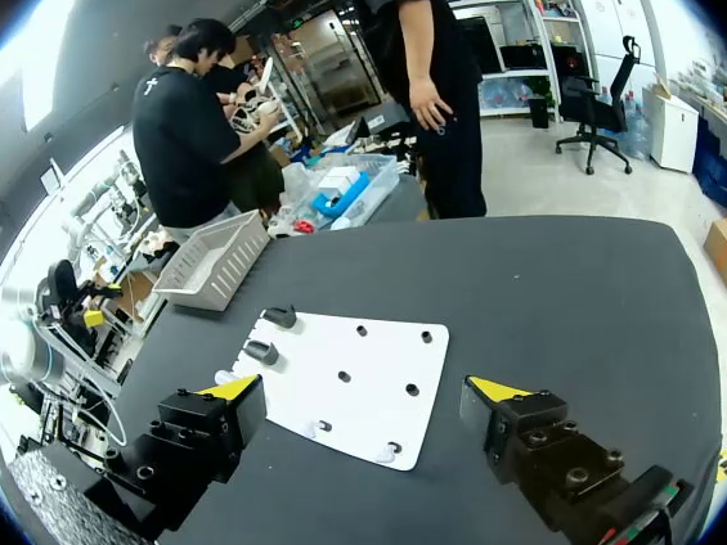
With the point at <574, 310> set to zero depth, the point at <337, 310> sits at 145 mm.
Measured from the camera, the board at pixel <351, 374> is 288 mm away.
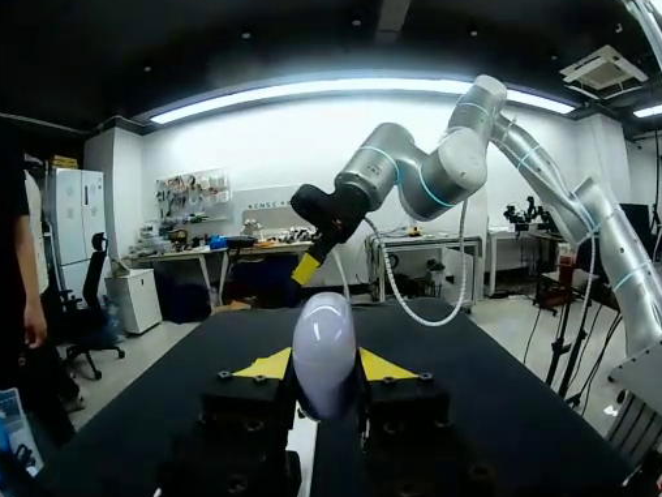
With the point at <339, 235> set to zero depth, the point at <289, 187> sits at 2731 mm.
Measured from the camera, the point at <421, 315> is 658 mm away.
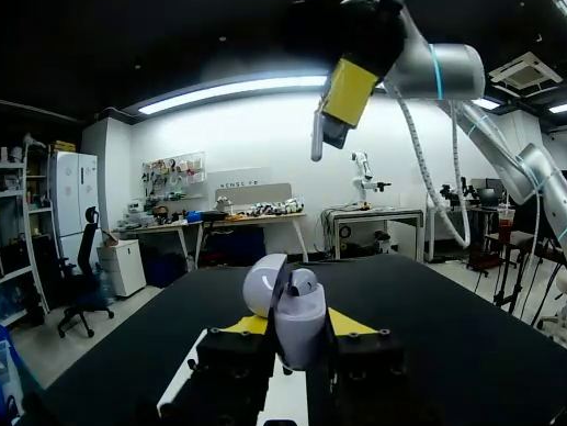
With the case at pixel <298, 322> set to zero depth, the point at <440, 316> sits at 198 mm.
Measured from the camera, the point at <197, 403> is 48 mm away.
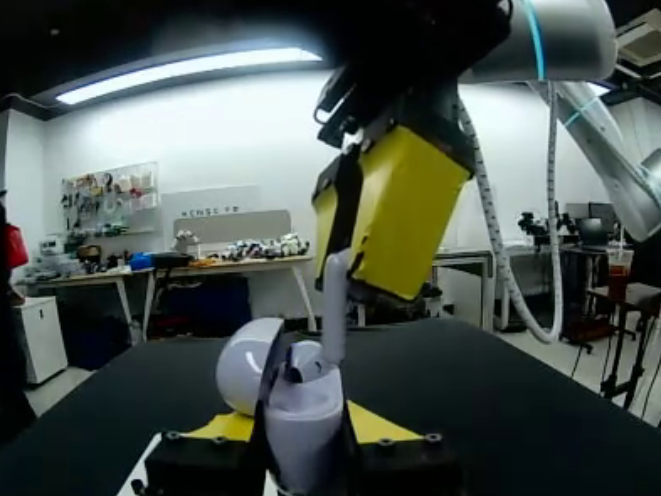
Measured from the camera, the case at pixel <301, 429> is 89 mm away.
